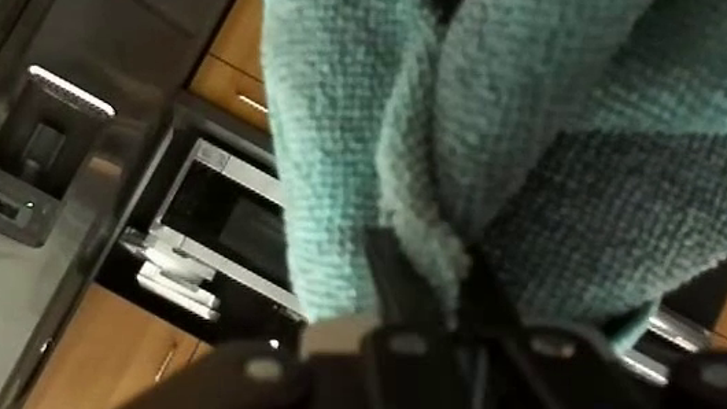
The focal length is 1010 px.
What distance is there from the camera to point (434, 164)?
151mm

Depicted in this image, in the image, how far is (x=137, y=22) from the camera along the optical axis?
7.495 ft

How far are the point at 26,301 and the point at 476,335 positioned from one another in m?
2.210

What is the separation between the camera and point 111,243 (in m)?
2.620

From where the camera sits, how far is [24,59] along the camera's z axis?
2.181m

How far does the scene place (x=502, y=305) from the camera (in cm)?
14.4

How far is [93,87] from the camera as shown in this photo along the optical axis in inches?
88.60

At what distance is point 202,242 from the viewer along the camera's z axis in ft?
8.631

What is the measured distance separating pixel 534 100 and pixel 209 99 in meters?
2.367

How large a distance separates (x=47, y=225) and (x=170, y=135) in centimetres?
44.2

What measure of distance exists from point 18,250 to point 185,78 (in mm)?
552

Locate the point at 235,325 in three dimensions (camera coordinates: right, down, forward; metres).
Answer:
(-0.343, 0.323, 2.661)

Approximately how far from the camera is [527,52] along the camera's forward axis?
145 millimetres

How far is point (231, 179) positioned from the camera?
8.697 ft

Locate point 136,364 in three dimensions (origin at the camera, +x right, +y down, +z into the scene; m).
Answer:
(-0.575, 0.405, 2.505)

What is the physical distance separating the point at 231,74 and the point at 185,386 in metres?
2.408

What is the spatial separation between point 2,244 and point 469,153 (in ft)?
7.196

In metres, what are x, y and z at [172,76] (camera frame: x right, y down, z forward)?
(-0.446, -0.299, 2.304)
